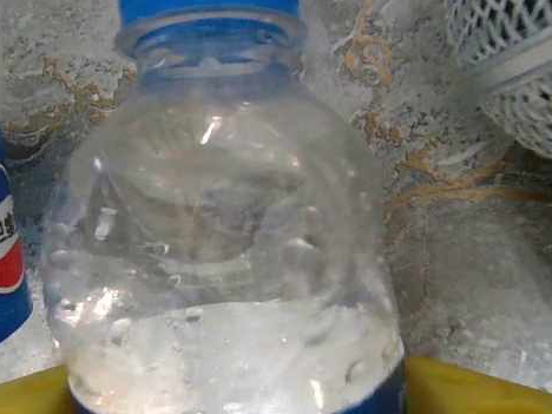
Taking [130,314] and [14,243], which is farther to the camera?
[14,243]

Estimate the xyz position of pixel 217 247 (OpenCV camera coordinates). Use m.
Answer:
(-0.009, 0.006, 0.068)

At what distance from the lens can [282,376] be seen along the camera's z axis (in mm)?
63

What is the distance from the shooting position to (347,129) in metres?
0.09

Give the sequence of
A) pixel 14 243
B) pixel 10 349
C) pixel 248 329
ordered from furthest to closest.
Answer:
pixel 10 349 → pixel 14 243 → pixel 248 329

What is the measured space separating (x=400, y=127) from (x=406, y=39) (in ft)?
0.06

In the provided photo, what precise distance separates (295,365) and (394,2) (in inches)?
2.95

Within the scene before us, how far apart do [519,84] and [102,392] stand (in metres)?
0.07

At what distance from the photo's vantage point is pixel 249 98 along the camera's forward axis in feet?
0.25

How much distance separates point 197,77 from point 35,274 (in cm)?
7.6

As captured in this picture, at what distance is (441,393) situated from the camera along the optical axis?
0.07 metres

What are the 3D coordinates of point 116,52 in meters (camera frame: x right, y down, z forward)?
(-0.038, -0.036, 0.106)

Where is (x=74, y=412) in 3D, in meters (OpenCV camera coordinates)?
(-0.033, 0.034, 0.073)

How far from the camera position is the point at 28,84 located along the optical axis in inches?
4.34

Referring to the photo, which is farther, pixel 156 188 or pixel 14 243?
pixel 14 243

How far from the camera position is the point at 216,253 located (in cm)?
6.7

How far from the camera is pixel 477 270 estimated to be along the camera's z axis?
101 millimetres

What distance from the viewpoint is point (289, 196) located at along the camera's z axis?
0.07m

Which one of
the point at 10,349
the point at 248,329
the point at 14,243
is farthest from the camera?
the point at 10,349

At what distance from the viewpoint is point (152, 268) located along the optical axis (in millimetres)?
68

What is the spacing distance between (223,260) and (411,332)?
5.7 cm

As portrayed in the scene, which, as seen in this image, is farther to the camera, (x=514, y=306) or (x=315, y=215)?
(x=514, y=306)

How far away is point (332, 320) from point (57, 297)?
4.4cm
